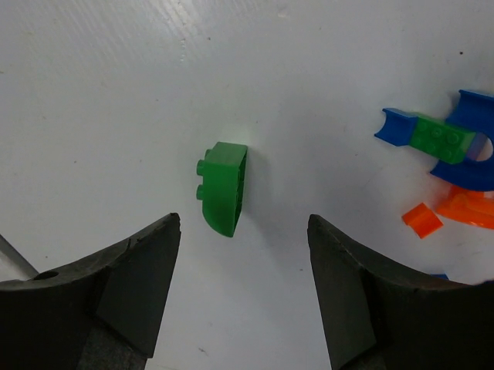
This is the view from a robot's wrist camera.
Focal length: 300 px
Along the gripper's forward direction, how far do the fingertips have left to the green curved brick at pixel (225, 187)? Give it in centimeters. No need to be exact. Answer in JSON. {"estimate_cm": 2}
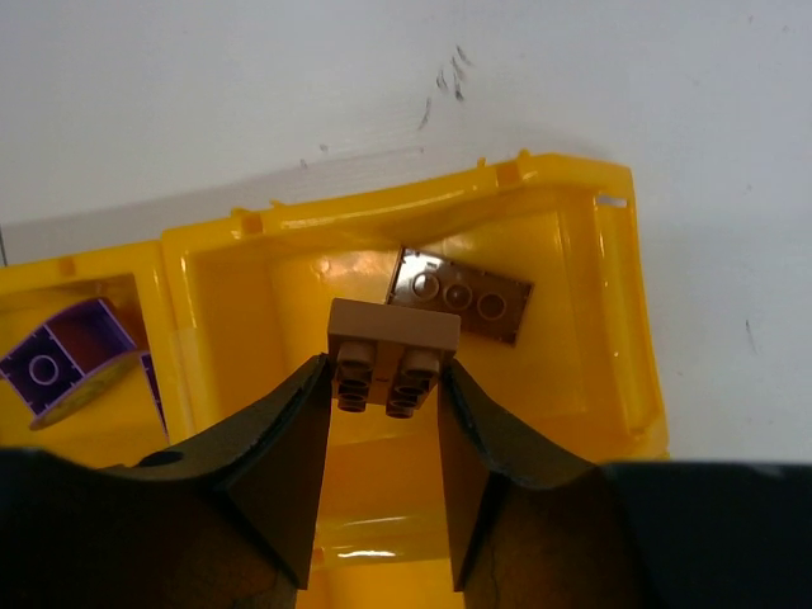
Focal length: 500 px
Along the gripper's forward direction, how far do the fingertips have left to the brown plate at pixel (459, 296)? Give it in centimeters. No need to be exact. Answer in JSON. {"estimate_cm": 7}
